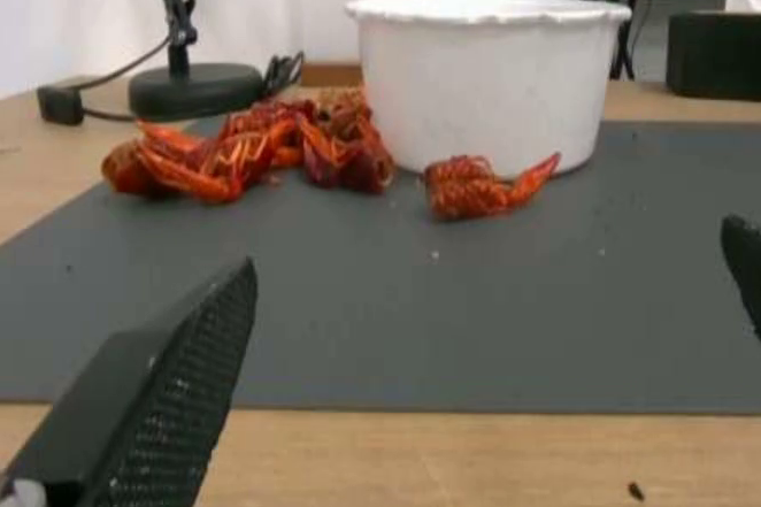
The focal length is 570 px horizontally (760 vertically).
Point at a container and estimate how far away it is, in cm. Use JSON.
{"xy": [498, 78], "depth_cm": 36.9}
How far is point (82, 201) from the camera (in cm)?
37.2
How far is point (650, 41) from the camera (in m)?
2.588
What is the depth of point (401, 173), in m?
0.417
